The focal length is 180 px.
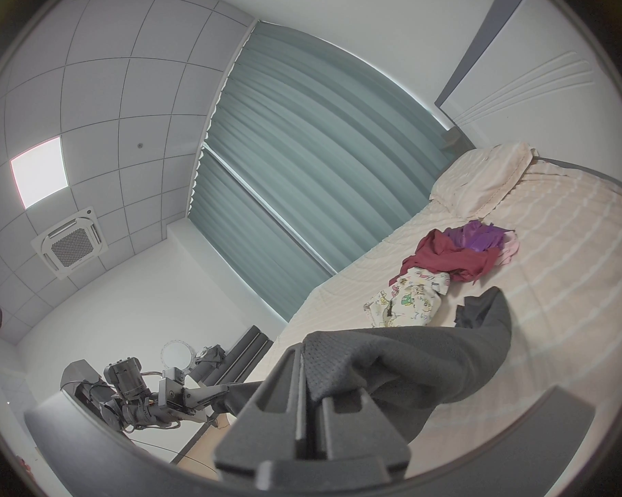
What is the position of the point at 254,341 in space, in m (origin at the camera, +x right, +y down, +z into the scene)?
(-0.884, 1.473, 2.520)

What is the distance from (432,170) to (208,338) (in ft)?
11.694

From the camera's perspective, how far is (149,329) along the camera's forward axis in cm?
194.1

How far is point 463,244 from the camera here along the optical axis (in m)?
0.424

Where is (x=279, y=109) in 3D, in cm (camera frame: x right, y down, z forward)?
(-31.2, -142.0, 151.2)

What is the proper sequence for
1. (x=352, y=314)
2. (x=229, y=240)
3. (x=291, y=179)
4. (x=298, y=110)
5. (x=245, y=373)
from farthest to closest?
(x=229, y=240), (x=245, y=373), (x=291, y=179), (x=298, y=110), (x=352, y=314)

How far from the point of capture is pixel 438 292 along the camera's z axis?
1.348 feet

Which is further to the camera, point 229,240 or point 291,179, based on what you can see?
point 229,240

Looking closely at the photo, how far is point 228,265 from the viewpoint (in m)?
3.016

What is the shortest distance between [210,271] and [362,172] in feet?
9.044

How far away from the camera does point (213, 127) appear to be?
6.262 feet

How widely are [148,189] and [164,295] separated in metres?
1.714

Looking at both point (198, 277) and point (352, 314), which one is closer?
point (352, 314)

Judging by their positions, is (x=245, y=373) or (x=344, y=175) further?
(x=245, y=373)

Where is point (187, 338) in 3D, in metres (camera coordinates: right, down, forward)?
(-1.926, 1.396, 2.198)

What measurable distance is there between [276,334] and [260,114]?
3.145m

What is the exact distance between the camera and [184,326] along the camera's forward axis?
7.494 ft

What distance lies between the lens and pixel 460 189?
2.011 ft

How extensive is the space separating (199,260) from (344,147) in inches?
110.98

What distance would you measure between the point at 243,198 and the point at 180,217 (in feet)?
5.759

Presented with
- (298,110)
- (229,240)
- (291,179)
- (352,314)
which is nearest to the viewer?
(352,314)

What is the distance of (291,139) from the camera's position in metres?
1.621

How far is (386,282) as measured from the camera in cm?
81.0
